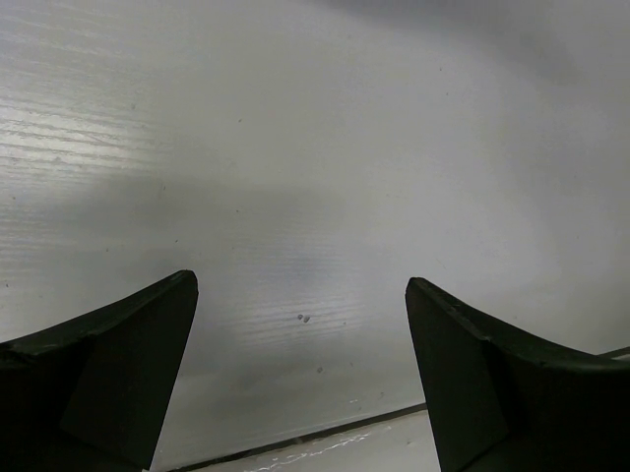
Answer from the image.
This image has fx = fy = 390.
The spot at 118,102 has a depth from the camera of seven inches.
From the viewpoint of this photo, the spot at 181,137 is eight inches away.
The depth of the spot at 409,111 is ten inches.
In this image, the depth of the spot at 29,197 is roughly seven inches.
In this image, the depth of the spot at 493,194 is roughly twelve inches.
The range from the camera to the spot at 488,129 is twelve inches.
The z-distance from the camera to the spot at 297,407 is ten inches.
Straight-line distance, the spot at 118,102 to the spot at 488,129: ten inches.
